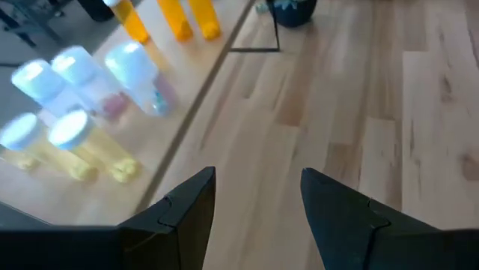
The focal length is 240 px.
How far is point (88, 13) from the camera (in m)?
2.904
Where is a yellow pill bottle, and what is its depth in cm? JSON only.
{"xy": [75, 135], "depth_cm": 14.4}
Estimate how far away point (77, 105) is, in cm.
24.4
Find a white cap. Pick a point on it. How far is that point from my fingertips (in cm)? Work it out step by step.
Where the fingertips would meet: at (263, 179), depth ≈ 11.0 cm
White cap: at (132, 67), depth ≈ 18.2 cm
Forward = object depth - fingertip depth = 18.2 - 11.0 = 7.2 cm
Right of the fingertips ≈ -9.3 cm
Down from the fingertips ≈ -7.2 cm
Total distance = √(forward² + right² + down²) = √(7.2² + (-9.3)² + (-7.2)²) = 13.8 cm
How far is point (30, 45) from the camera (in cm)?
292.8
